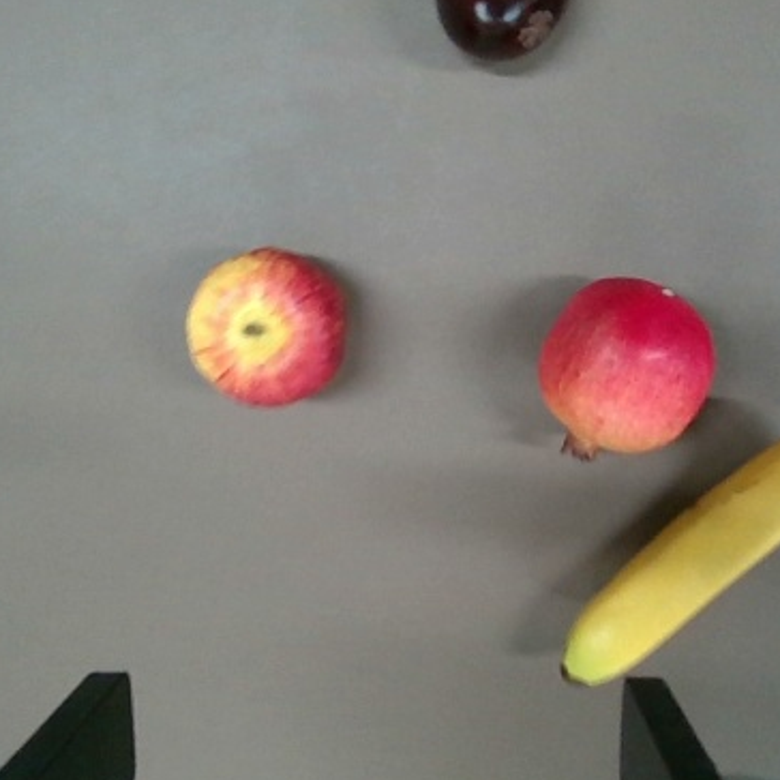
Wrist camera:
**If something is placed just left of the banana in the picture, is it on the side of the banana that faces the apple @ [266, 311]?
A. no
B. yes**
B. yes

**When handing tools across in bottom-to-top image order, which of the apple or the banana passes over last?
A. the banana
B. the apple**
B. the apple

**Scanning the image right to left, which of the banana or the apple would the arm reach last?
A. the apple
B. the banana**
A. the apple

